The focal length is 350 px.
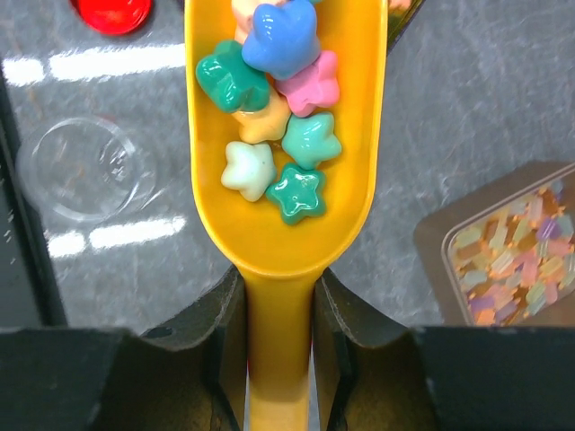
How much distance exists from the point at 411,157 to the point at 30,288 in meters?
0.396

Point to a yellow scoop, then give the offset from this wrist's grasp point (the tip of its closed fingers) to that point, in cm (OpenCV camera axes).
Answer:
[280, 250], offset (0.0, -1.0, -3.4)

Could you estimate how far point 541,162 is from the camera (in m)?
0.385

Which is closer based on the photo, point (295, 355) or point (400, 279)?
point (295, 355)

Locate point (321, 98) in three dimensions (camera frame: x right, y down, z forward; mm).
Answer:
(11, -37, 110)

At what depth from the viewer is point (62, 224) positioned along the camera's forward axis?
0.320 metres

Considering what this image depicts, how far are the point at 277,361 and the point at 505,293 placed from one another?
0.392 meters

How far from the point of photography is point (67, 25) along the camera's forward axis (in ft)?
0.964

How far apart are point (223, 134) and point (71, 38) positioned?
0.273 m

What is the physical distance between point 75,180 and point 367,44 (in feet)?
0.996

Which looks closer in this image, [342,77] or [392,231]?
[342,77]

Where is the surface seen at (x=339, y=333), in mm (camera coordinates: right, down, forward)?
(12, 25, 76)

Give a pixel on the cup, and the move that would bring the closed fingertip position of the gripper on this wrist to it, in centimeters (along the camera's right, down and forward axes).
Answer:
[85, 166], offset (-17.9, -6.6, 16.6)

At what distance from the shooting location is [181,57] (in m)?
0.314

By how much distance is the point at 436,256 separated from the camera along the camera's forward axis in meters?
0.353

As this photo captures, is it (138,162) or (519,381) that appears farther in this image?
(138,162)

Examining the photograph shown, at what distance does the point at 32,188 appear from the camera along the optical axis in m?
0.310

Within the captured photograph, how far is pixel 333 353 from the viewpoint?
0.075 m

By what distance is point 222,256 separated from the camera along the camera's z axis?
35.2 cm
